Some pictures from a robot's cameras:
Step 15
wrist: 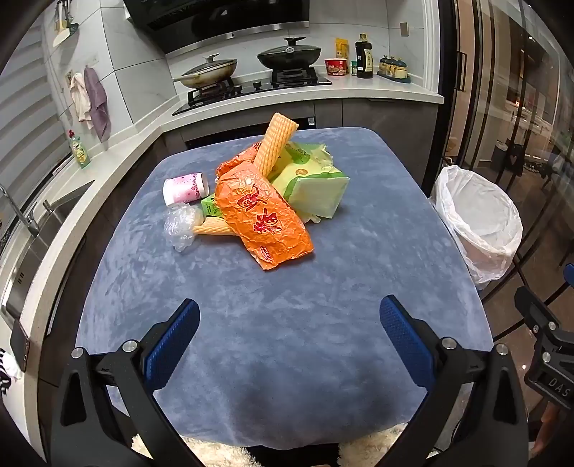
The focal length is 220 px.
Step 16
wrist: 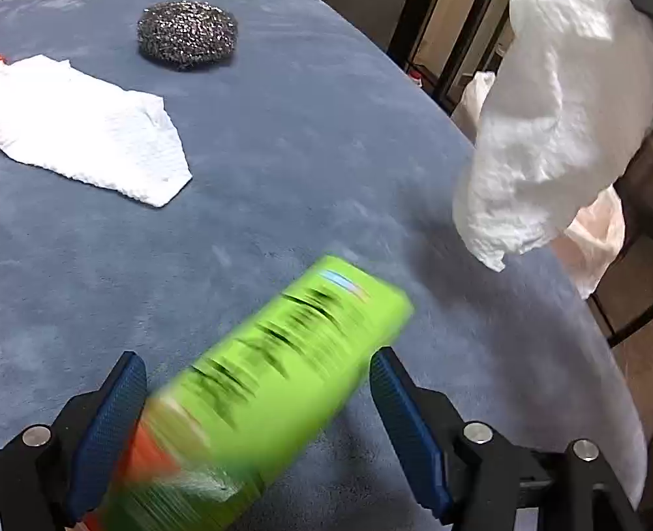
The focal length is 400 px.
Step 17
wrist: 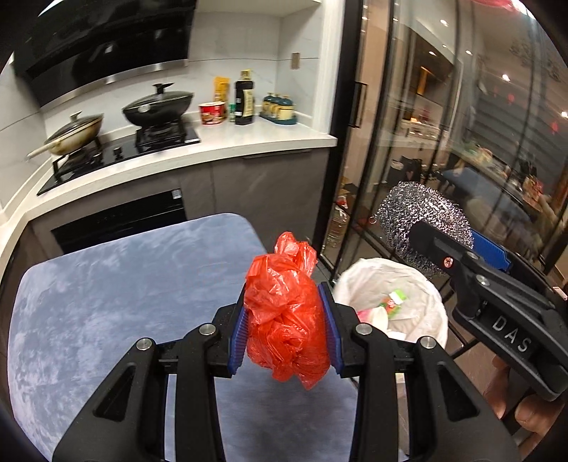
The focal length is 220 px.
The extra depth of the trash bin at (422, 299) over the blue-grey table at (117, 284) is 3.2 inches.
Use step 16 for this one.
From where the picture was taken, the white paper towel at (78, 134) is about 7.1 inches away.
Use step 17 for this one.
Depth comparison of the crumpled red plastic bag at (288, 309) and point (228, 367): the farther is the crumpled red plastic bag at (288, 309).
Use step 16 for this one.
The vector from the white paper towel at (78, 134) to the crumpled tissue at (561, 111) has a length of 9.2 inches.
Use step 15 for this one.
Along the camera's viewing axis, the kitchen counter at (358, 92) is 29.0 inches out.
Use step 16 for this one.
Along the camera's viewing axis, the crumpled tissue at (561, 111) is 5.0 inches out.
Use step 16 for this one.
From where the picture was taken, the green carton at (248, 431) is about 4.0 inches away.
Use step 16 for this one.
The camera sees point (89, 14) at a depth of 11.1 inches.
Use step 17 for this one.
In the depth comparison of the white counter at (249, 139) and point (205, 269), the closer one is point (205, 269).
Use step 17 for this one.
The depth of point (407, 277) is 16.2 inches.
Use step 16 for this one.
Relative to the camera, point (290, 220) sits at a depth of 8.0 inches.
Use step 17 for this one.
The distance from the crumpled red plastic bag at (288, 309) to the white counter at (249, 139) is 30.4 inches.
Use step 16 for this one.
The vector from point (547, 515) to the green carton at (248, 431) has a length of 3.2 inches.
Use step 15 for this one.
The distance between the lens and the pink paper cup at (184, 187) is 15.6 inches.
